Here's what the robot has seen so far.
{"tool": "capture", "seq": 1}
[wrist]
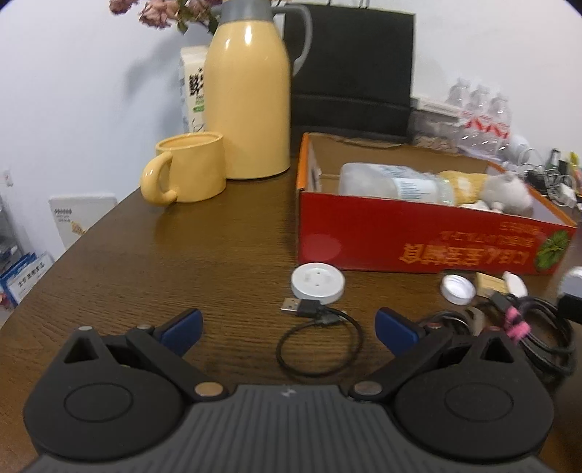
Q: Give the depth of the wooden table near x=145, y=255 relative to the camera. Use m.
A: Approximately 0.244 meters.
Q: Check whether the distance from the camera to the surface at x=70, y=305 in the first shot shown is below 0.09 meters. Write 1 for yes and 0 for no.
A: 0
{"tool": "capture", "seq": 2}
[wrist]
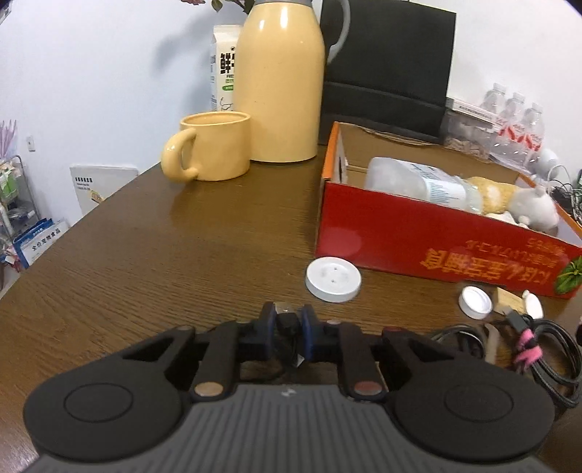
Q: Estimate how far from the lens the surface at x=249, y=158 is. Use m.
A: Approximately 0.364 meters.
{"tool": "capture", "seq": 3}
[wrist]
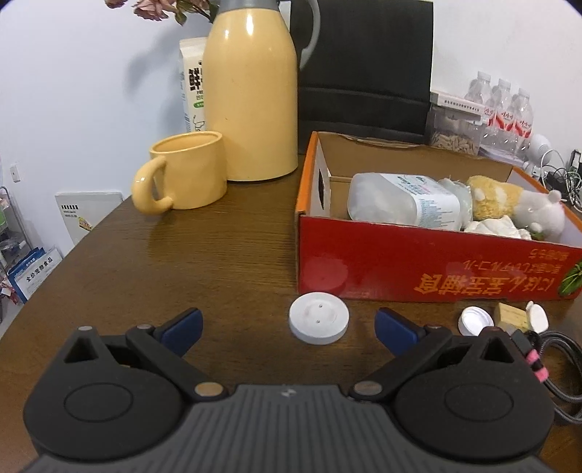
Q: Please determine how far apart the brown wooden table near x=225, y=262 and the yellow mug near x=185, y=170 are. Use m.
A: Approximately 0.128 meters.
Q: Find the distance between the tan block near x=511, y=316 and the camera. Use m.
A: Approximately 0.157 meters.
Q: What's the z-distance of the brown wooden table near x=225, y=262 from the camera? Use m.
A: Approximately 0.236 meters.
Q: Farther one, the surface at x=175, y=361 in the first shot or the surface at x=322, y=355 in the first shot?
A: The surface at x=322, y=355 in the first shot.
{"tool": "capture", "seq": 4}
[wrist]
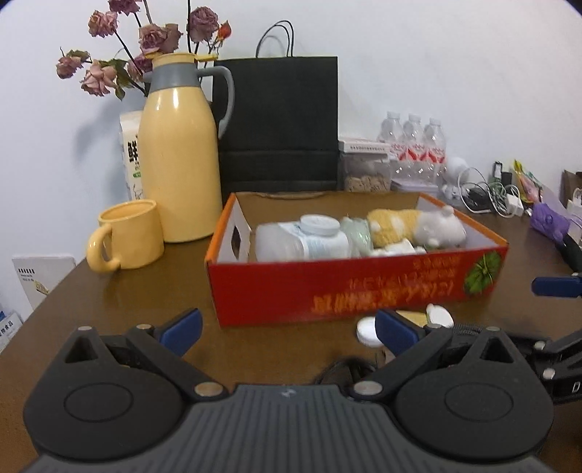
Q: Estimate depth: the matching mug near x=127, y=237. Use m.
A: Approximately 0.323 meters.
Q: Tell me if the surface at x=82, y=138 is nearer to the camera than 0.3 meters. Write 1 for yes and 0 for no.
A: 0
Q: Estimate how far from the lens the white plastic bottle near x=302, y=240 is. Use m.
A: Approximately 0.250 meters.
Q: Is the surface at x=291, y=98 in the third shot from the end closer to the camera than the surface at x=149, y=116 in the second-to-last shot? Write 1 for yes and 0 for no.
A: 1
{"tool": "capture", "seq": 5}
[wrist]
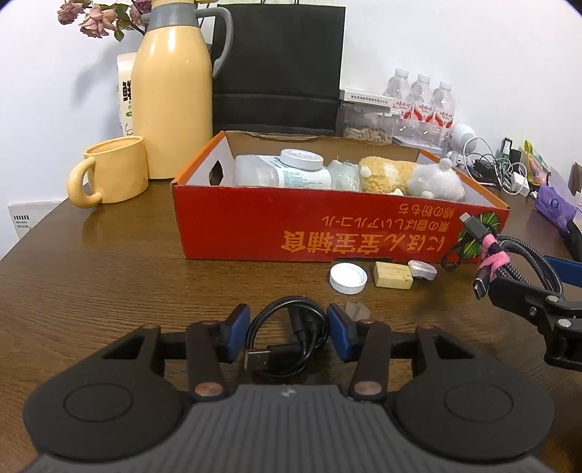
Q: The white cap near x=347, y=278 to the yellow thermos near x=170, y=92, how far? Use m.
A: Approximately 0.352 meters.
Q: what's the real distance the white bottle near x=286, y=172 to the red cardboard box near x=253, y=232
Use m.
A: Approximately 0.059 meters.
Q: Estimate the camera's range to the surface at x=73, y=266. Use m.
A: Approximately 0.207 meters.
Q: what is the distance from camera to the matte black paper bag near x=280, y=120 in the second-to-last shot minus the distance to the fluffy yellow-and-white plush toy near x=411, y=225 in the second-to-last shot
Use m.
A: Approximately 0.167 meters.
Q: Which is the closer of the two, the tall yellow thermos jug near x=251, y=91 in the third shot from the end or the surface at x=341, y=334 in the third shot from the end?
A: The surface at x=341, y=334 in the third shot from the end.
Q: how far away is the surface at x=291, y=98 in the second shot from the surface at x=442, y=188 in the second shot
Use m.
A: Approximately 0.247 meters.
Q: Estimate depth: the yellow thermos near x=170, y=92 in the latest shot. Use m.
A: Approximately 0.326 meters.
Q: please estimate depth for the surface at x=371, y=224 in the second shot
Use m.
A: Approximately 0.187 meters.
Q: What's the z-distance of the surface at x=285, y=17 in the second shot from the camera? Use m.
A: Approximately 0.278 meters.
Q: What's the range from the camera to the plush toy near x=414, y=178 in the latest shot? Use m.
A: Approximately 0.291 meters.
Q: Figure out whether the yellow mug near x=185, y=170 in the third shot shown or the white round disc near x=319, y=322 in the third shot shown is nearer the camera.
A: The white round disc.
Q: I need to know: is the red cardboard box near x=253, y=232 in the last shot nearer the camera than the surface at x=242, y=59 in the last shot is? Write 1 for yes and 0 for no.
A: 1
